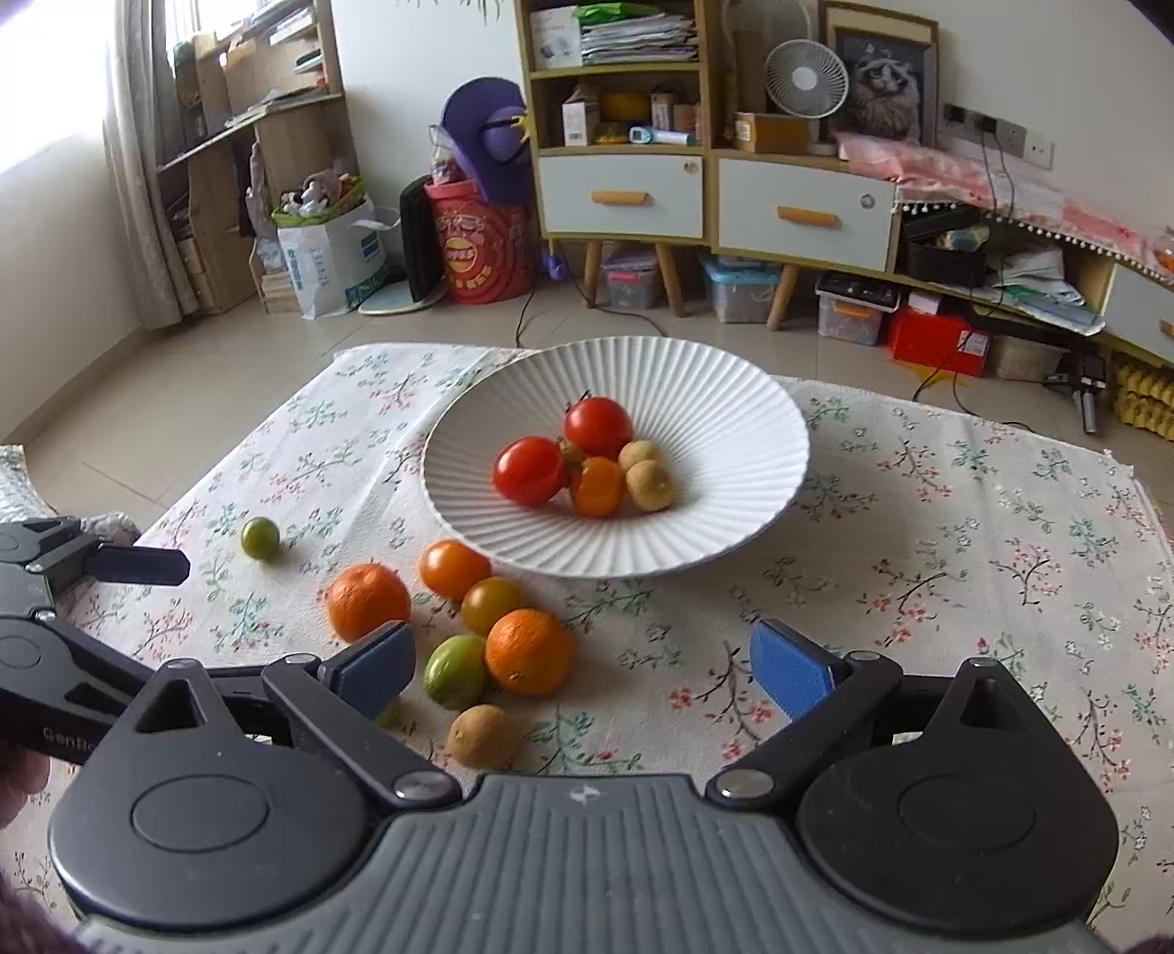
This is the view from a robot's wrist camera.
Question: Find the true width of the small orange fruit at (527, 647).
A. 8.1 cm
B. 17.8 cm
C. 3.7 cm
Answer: C

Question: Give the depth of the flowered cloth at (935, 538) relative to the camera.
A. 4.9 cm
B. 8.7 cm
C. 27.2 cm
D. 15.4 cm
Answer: C

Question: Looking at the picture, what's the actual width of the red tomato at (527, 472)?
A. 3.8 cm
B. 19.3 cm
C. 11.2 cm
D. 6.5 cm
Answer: A

